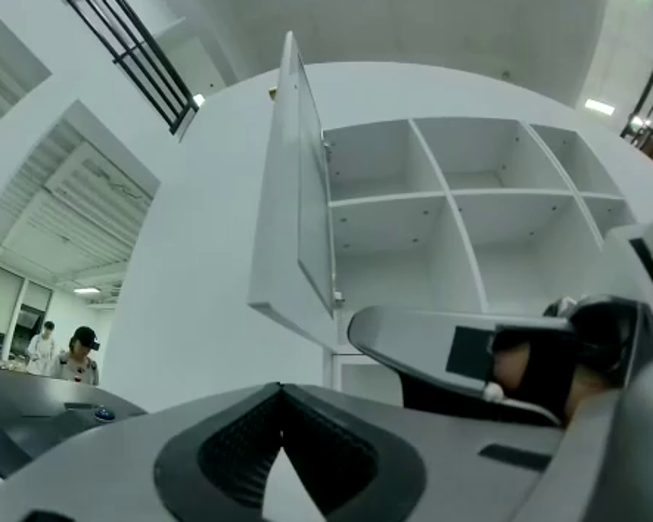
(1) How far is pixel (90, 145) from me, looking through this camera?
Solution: 930 millimeters
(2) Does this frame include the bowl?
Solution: No
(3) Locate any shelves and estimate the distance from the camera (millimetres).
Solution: (473, 232), 603 millimeters
